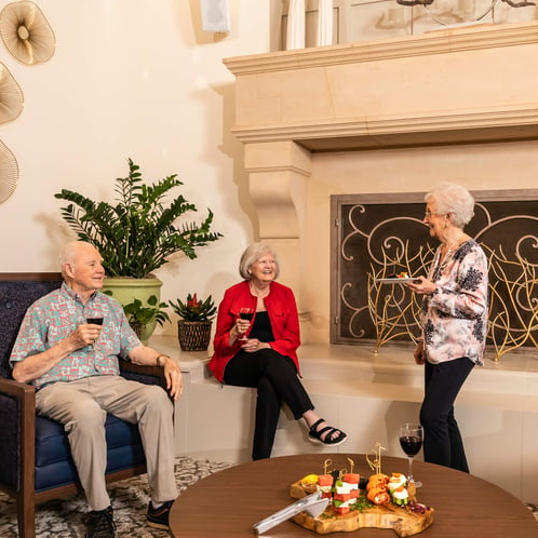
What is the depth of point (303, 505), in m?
1.605
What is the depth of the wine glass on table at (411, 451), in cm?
174.6
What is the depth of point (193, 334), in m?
3.939
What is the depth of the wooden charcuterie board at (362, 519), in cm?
161.0
